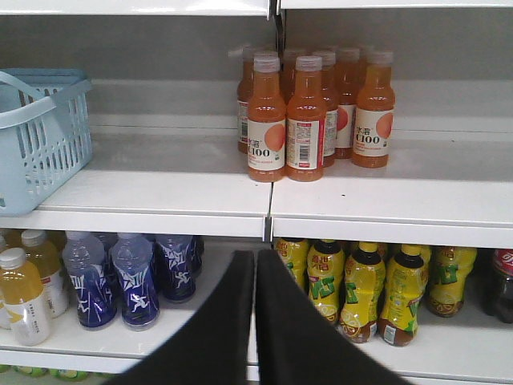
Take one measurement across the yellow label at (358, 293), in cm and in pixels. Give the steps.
Real size ~ 5.6 cm
Edge pixels: (345, 291), (378, 296)
Size in pixels = sqrt((378 - 345)**2 + (296 - 291)**2) = 33 px
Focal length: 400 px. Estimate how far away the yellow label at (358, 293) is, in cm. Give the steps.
Distance = focal length * real size / size in pixels = 400 * 5.6 / 33 = 67.9 cm
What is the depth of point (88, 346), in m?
0.728
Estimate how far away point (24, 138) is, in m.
0.539
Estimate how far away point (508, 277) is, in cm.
72.6
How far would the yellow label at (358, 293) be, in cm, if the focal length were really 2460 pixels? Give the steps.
Distance = focal length * real size / size in pixels = 2460 * 5.6 / 33 = 417.5 cm
